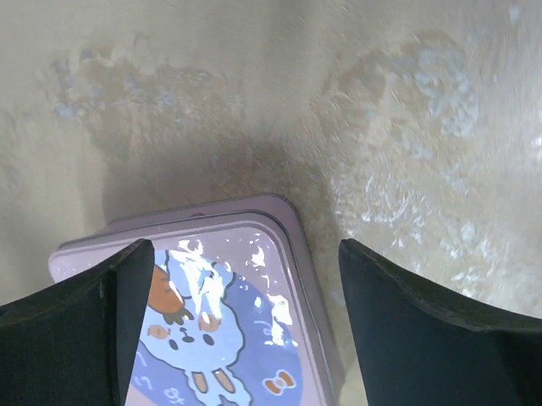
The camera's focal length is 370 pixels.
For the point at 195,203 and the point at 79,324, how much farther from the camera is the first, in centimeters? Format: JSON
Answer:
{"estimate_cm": 19.6}
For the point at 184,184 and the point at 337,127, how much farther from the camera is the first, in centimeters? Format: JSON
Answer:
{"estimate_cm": 5.0}
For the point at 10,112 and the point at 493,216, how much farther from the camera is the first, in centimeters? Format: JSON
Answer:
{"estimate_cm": 8.9}
